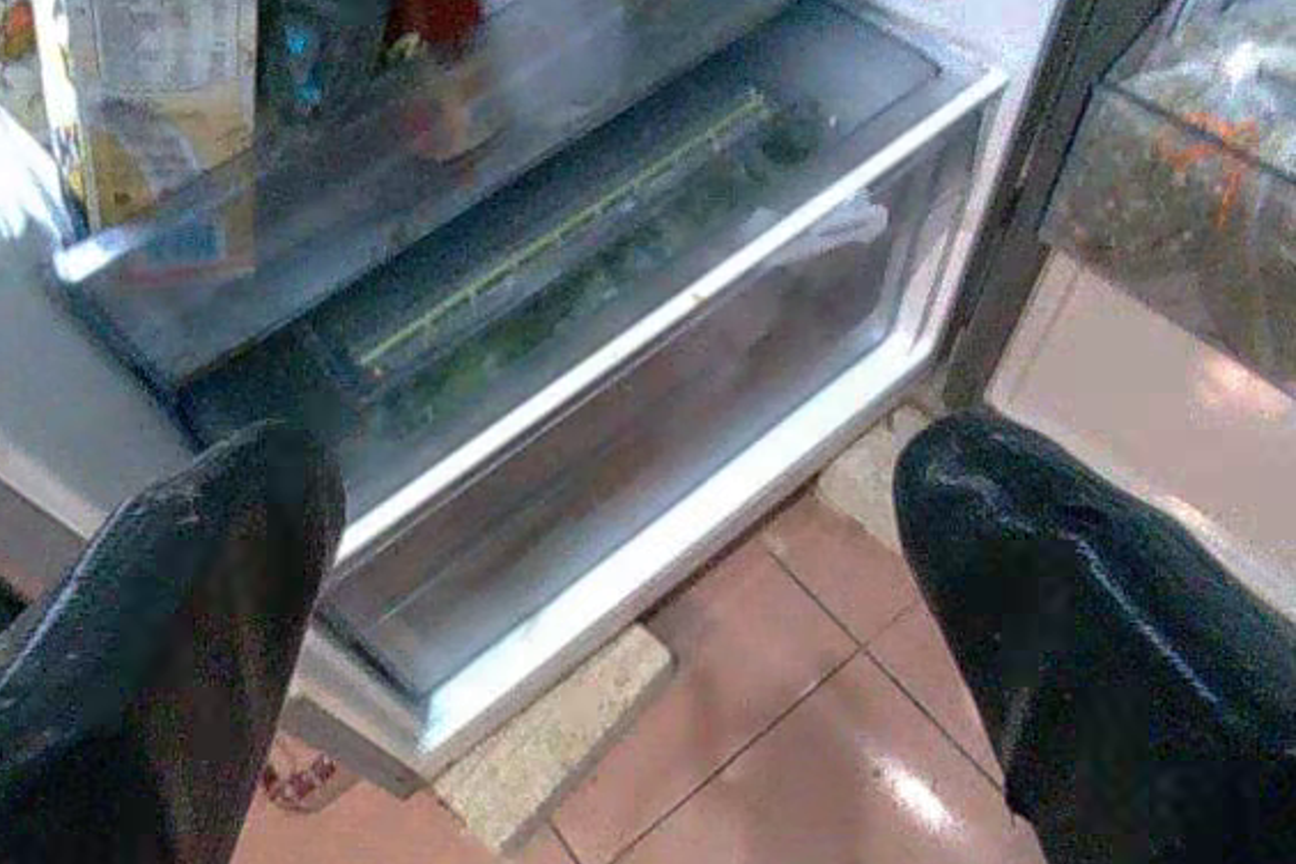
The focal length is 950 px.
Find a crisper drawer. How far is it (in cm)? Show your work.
Location: (426, 600)
Endpoints: (364, 649), (967, 170)
Apparent span = sqrt((967 - 364)**2 + (649 - 170)**2) = 770 px
Real span ~ 47.6 cm
Depth = focal length * real span / apparent span = 950 * 47.6 / 770 = 58.7 cm
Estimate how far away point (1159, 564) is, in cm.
6.8
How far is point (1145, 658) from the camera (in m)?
0.064
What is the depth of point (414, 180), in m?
0.481
